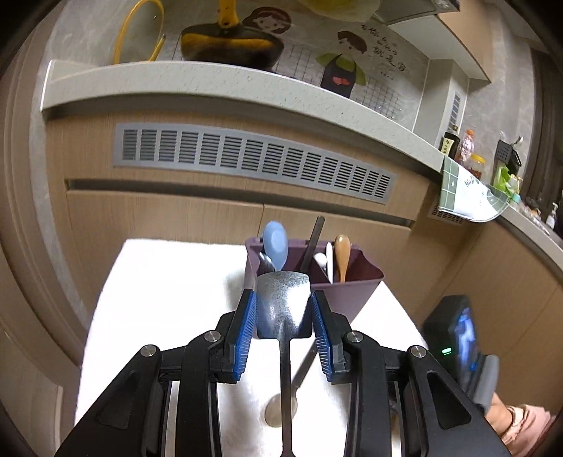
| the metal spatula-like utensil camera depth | 4.6 inches |
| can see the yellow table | no |
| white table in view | yes |
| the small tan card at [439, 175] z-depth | no small tan card in view |
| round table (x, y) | no round table in this image |
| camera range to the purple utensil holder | 10.1 inches |
